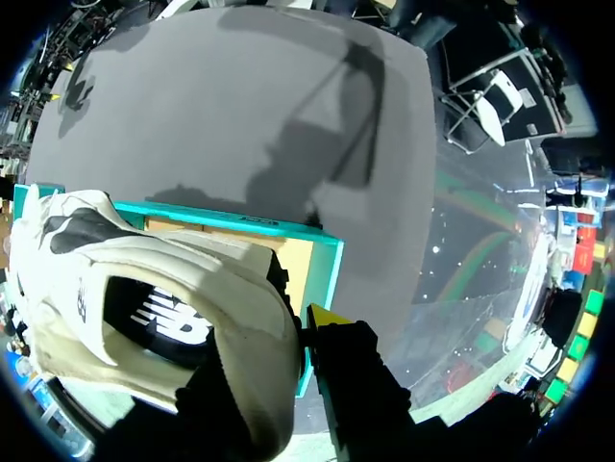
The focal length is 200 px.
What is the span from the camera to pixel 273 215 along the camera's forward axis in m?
0.37

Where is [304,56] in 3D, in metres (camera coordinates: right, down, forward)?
(0.008, -0.399, 0.340)

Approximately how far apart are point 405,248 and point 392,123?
28.9 cm

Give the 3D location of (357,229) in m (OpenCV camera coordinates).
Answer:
(0.115, -0.002, 0.398)

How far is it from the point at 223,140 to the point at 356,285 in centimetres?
40.1

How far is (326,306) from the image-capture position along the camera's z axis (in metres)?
0.26

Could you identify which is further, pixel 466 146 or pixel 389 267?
pixel 466 146

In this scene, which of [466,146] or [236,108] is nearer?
[236,108]

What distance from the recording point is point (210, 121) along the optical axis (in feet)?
1.10

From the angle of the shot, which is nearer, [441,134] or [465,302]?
[441,134]

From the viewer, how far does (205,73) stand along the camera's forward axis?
1.040 ft

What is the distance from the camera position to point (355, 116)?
14.65 inches

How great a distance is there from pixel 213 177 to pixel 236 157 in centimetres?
5.8

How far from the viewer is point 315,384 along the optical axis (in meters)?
0.43

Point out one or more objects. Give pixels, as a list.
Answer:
- sneaker (144, 290)

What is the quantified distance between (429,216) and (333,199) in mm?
250

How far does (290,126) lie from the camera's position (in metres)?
0.36

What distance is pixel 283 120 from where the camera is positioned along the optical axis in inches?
14.02
